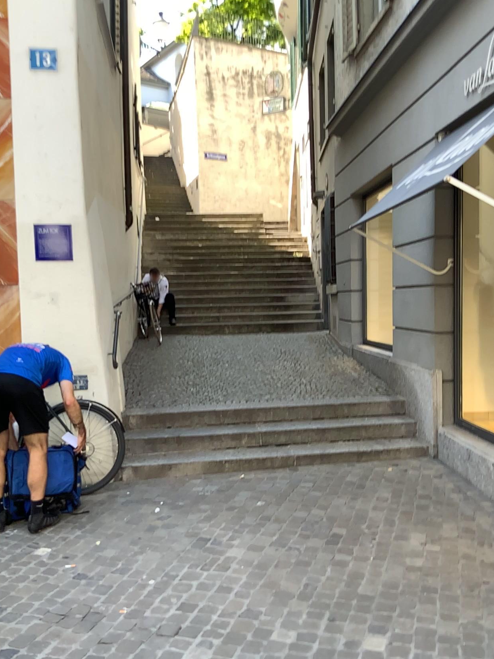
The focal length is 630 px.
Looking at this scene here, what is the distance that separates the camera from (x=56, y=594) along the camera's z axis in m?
3.24

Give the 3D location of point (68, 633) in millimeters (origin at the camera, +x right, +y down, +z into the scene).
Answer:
(-815, 1385, 2881)

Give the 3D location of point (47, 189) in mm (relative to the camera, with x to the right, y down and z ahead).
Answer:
(-1528, -1071, 4931)

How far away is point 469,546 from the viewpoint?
360 centimetres

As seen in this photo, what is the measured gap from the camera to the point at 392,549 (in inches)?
141

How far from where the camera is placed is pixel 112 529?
4.07 m

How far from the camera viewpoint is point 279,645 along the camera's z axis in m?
2.71

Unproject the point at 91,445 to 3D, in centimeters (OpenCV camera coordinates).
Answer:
(-119, 89, 488)

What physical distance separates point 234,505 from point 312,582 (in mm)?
1241

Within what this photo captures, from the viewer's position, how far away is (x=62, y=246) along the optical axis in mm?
4977

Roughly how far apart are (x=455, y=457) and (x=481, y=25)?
3087mm

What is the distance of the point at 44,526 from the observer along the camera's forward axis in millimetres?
4152

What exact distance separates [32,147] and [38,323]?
4.41 ft

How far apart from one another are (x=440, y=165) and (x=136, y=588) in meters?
2.78

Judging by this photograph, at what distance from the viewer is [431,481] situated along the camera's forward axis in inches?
186

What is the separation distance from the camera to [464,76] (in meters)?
4.57
